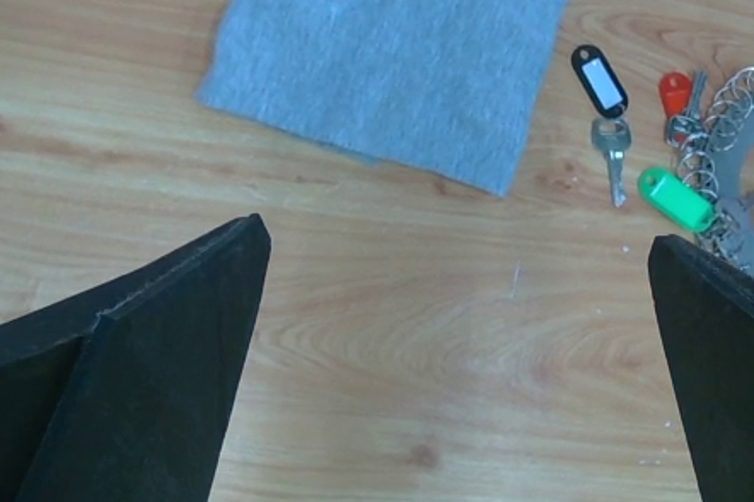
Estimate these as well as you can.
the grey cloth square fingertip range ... 8.4 in.
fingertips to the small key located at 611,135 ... 10.6 in.
